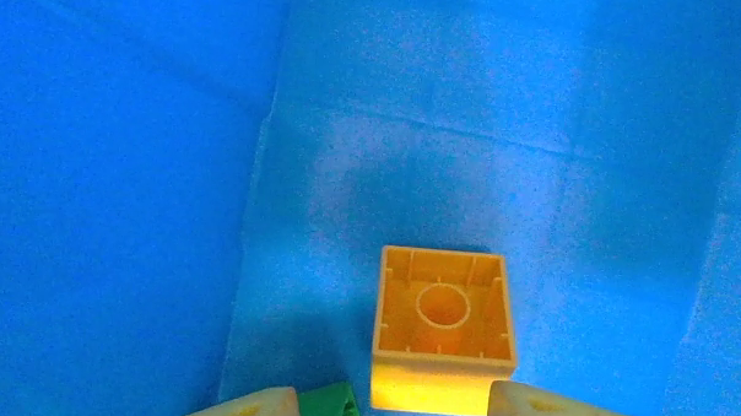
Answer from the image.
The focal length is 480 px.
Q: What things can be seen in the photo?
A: An orange hollow block, part of a green object and the tips of the gripper can be seen over a blue cloth-like surface.
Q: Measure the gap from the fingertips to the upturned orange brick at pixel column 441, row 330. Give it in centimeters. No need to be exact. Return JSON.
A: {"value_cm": 3}
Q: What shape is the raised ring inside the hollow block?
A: Round, like a circle
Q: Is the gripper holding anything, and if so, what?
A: Nothing clearly held
